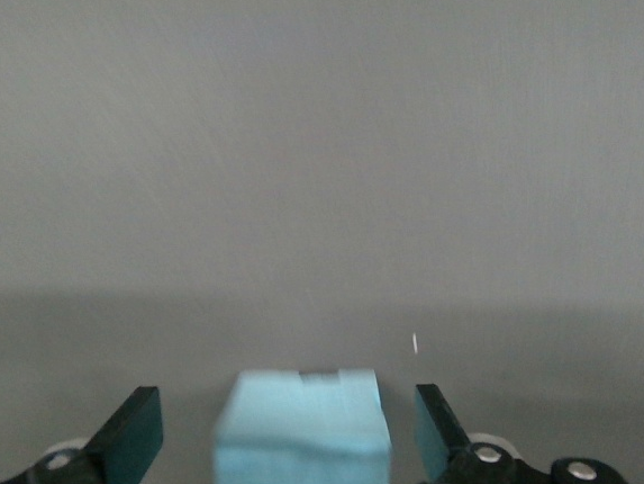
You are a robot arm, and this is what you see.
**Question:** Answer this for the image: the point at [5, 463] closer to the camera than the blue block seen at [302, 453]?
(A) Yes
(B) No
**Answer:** B

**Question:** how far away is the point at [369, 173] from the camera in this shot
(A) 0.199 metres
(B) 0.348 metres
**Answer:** A

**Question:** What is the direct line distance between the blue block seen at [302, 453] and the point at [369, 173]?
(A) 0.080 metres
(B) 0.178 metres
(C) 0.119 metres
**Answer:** C

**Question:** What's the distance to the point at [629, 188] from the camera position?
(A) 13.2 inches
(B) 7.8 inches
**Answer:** B

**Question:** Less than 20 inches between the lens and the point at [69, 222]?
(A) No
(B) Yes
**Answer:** B

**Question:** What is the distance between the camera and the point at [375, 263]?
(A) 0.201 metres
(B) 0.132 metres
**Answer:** A

